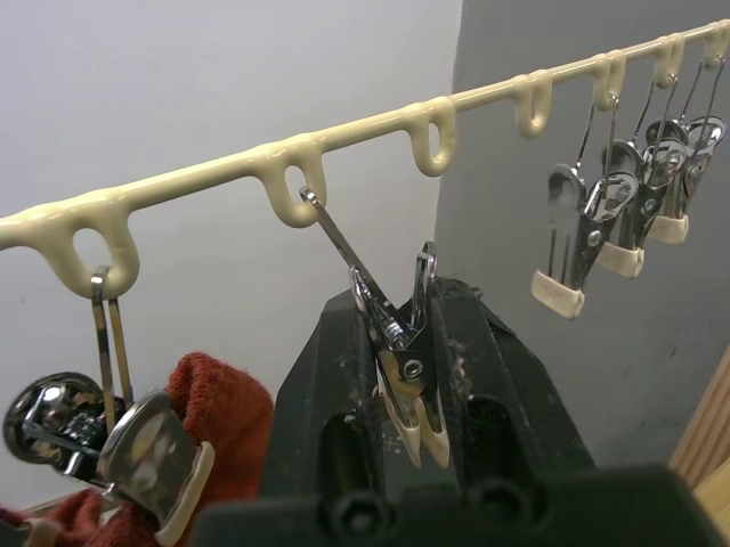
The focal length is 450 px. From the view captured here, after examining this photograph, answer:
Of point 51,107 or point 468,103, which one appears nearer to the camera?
point 468,103

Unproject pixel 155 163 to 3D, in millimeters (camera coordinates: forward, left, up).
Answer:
(730, 340, 177)

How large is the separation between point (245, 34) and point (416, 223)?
52.5 cm

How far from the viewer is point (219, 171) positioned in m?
0.095

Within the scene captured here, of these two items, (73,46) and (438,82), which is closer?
(73,46)

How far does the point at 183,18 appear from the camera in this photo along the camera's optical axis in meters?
0.656

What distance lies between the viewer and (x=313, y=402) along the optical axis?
6.8cm

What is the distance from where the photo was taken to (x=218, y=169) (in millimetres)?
95

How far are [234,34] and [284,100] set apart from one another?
0.416 feet

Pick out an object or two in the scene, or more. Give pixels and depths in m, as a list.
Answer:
- clip [399, 369]: 0.093 m

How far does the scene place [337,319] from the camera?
8.7 centimetres

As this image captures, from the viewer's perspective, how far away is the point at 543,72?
13.2cm

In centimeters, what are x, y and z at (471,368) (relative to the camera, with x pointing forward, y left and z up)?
(6.9, -1.6, -1.5)

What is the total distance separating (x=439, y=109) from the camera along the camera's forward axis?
4.53 inches

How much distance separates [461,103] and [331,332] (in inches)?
2.88

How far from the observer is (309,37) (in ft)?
2.442

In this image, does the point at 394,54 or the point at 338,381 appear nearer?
the point at 338,381

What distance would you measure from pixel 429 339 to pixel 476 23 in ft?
2.852
